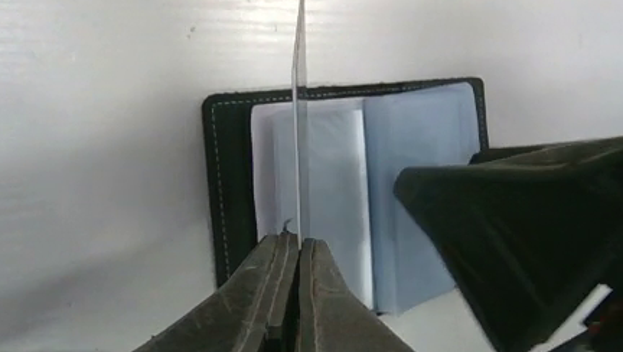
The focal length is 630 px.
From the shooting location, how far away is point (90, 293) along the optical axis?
20.8cm

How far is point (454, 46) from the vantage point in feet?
1.011

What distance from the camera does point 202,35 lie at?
0.747 feet

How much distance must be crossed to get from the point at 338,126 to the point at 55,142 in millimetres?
109

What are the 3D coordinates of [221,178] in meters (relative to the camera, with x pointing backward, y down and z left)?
(-0.231, 0.001, 0.033)

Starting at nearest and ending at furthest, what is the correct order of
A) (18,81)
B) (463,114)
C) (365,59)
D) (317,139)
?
1. (18,81)
2. (317,139)
3. (365,59)
4. (463,114)

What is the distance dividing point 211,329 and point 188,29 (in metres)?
0.158

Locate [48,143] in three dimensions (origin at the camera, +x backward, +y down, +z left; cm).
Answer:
(-19.8, -1.0, 8.3)

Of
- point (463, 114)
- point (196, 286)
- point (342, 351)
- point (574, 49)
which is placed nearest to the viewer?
point (342, 351)

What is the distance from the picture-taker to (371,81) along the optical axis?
0.276 m

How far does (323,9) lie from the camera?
26.0cm

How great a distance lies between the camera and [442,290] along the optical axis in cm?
30.0

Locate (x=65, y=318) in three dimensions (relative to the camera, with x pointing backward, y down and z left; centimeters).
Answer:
(-20.4, 4.6, 8.0)

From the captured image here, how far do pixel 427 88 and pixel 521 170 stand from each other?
0.106 metres

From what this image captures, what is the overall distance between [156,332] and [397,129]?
0.431ft

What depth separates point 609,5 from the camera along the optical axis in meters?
0.392

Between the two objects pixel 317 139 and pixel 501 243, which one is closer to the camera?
pixel 501 243

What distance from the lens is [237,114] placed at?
0.770ft

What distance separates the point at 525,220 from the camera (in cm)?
19.6

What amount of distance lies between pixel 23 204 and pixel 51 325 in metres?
0.040

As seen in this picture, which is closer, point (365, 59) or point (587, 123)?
point (365, 59)

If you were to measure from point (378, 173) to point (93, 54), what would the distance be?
12.5cm
